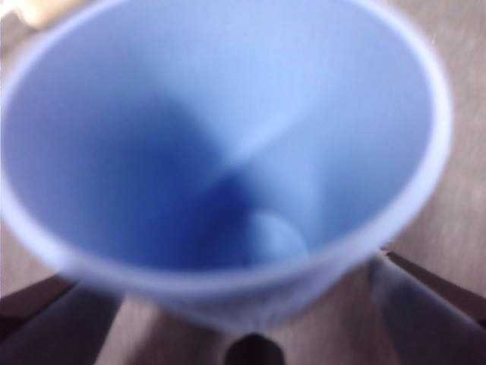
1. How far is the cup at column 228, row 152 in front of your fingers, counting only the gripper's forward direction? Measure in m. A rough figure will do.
0.01
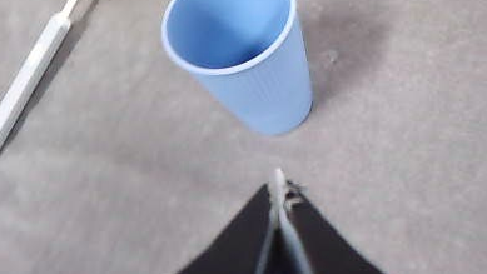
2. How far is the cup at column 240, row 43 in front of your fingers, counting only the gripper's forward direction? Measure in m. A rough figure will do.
0.26
